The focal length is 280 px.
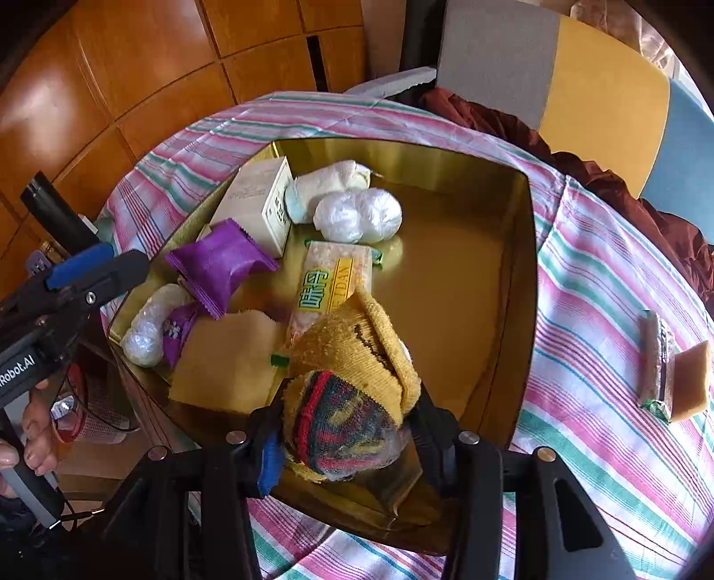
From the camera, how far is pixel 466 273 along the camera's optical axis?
20.0 centimetres

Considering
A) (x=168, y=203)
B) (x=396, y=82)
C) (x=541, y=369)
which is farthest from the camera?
(x=396, y=82)

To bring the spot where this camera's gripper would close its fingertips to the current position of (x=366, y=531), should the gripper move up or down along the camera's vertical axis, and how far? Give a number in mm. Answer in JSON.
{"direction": "down", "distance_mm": 61}

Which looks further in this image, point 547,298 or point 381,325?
point 547,298

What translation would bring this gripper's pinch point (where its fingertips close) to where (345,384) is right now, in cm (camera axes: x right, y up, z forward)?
(-0.3, 1.3, -4.2)

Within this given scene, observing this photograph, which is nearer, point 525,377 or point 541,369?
point 525,377

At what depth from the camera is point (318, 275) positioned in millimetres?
183

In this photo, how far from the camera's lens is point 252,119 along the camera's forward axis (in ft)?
1.514

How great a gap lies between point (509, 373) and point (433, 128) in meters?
0.360

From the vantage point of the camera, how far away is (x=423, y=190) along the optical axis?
252 mm

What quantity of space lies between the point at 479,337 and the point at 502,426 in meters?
0.076

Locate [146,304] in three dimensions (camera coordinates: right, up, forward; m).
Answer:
(-0.167, 0.005, 0.178)

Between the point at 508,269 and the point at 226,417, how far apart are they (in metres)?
0.229

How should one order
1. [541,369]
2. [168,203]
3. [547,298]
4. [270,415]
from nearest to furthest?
[270,415], [541,369], [547,298], [168,203]

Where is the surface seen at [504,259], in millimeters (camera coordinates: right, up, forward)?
(129, 43, 200)

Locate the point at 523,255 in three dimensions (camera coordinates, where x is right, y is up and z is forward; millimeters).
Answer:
(122, 40, 163)

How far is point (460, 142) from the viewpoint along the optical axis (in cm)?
29.8

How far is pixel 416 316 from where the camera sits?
0.189m

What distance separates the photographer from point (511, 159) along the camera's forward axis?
0.882 ft

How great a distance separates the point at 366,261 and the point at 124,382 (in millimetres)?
258

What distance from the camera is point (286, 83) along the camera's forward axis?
761 millimetres

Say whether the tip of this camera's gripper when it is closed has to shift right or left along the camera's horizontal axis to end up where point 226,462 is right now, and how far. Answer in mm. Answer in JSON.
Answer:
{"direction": "left", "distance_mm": 36}

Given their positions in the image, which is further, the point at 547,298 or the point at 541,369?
the point at 547,298

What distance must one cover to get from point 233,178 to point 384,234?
0.166m

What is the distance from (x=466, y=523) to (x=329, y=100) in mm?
626

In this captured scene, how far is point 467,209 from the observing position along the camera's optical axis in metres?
0.233

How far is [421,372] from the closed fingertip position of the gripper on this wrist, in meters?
0.060
